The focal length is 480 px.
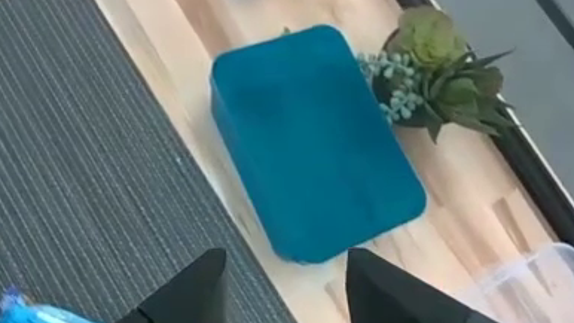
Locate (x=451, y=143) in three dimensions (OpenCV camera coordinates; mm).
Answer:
(168, -18, 517)

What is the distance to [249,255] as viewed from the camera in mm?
416

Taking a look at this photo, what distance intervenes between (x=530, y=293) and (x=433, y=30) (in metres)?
0.270

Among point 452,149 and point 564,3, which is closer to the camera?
point 452,149

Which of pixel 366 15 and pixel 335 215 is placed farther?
pixel 366 15

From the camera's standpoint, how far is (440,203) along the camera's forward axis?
1.611 ft

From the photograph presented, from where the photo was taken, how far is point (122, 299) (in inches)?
14.67

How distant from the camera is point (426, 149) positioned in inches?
19.92

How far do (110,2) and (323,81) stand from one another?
0.218 m

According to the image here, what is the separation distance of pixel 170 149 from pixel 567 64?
5.949ft

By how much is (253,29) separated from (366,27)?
0.413ft

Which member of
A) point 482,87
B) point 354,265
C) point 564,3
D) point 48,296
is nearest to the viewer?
point 354,265

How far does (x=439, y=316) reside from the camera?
0.244 ft

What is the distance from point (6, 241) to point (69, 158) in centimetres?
8.4

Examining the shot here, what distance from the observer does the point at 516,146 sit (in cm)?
52.4

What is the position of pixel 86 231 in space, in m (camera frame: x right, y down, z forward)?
(-0.165, 0.057, 0.382)

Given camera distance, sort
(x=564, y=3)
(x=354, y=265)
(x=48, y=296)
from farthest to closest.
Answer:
(x=564, y=3) → (x=48, y=296) → (x=354, y=265)

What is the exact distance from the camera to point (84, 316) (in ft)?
1.182

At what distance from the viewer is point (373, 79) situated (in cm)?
46.7

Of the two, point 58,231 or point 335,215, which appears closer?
point 58,231

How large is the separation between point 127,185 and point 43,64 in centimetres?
13.4

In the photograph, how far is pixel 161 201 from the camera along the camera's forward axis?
40.8 cm

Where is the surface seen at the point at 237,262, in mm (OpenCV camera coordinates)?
(-43, 87, 411)
